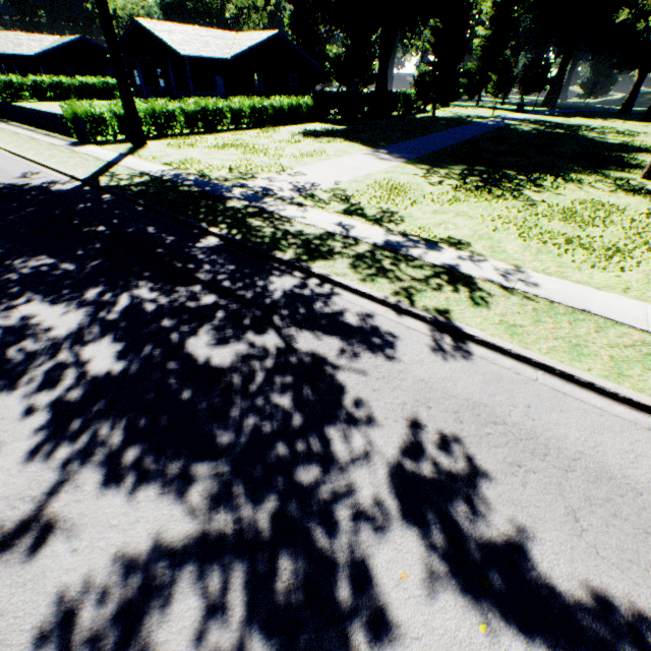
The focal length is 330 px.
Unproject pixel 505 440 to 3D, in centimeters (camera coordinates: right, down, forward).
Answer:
(221, 142, 400)

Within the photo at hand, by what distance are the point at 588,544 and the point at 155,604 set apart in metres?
3.94

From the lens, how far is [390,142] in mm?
22562

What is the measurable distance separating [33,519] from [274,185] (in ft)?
40.1

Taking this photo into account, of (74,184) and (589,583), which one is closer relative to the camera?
(589,583)

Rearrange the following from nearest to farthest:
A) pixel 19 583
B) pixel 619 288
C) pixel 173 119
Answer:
pixel 19 583
pixel 619 288
pixel 173 119

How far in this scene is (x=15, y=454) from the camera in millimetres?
3652

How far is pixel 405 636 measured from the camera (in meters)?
2.56

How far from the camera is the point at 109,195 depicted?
1121 cm

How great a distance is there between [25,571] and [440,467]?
4.03 meters

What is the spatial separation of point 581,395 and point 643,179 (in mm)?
18179

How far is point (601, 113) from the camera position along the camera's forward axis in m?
57.1

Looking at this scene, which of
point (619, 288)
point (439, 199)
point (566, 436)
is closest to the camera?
point (566, 436)

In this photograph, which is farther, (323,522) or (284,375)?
(284,375)

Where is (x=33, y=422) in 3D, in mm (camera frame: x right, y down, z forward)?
(-3576, 1188, 3980)

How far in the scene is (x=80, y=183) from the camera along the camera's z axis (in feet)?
40.3

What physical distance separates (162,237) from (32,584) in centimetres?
756

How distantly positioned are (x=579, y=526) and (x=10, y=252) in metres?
11.3

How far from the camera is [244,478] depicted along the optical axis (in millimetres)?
3514

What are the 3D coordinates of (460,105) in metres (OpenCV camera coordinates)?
(26.03, -42.54, 62.88)

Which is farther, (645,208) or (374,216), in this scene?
(645,208)

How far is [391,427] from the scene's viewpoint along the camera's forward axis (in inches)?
161

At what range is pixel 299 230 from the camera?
29.4 feet
